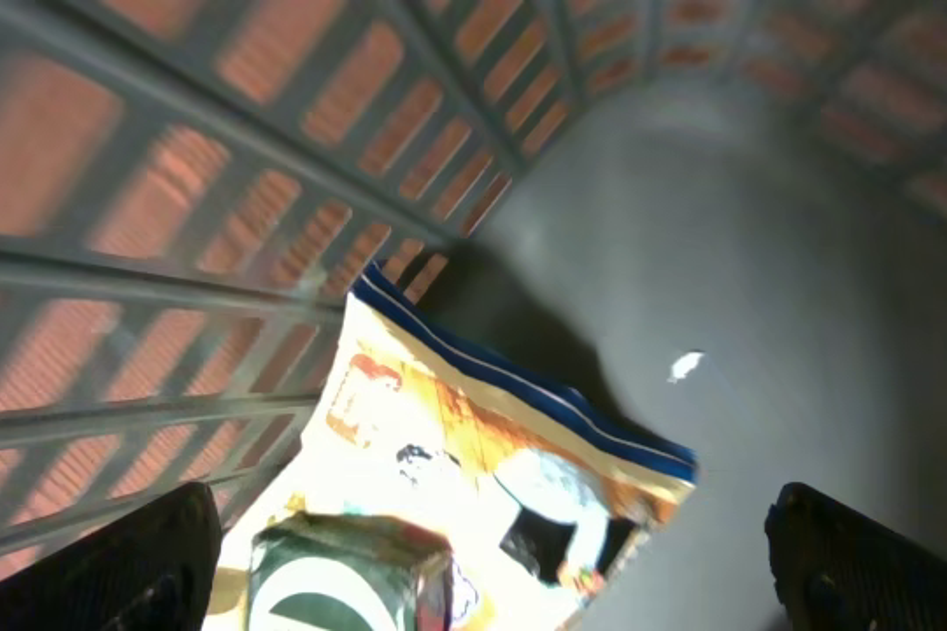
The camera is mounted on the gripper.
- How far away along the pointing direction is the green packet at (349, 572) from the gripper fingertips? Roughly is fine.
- About 5 centimeters.
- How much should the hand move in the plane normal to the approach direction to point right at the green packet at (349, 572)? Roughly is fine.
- Left by 4 centimeters, down by 7 centimeters.
